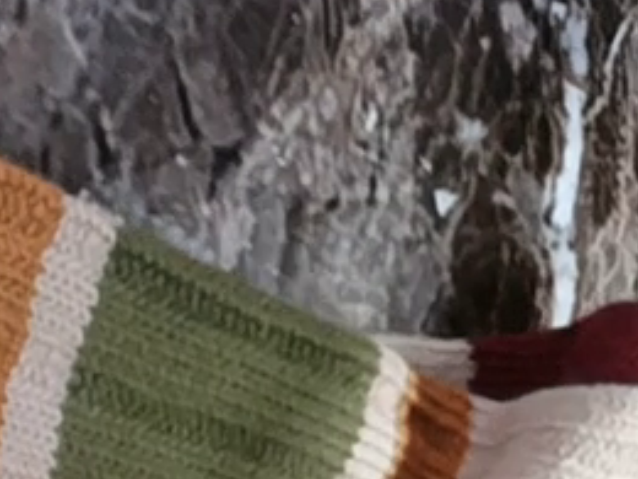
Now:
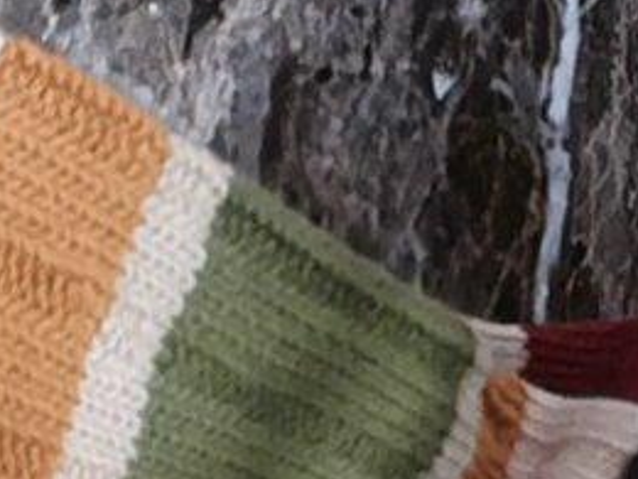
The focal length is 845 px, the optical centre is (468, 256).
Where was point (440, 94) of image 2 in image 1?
[443, 211]
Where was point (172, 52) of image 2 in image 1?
[199, 195]
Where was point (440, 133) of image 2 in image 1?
[444, 246]
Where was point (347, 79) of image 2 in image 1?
[354, 206]
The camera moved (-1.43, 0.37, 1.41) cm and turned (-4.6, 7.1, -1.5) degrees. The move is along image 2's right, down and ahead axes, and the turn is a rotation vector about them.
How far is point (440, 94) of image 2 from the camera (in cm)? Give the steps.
In image 1: (443, 211)
Lens distortion: small
Without the rotation = (443, 211) rotated by (4.6, -7.1, 1.5) degrees = (339, 139)
Parallax in x = 339 - 440 = -101 px
Pixels from centre = 339 - 468 = -129 px
Depth = (focal length · move right - pixels from centre · move ahead) / parallax = (845 · (-1.43) - (-129) · 1.41) / (-101) = (-1208.35 - (-181.89)) / (-101) = -1026.46 / (-101) = 10.2 cm
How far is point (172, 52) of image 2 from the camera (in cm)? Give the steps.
In image 1: (199, 195)
Lens distortion: too large to triangulate
Depth ≈ 7.3 cm
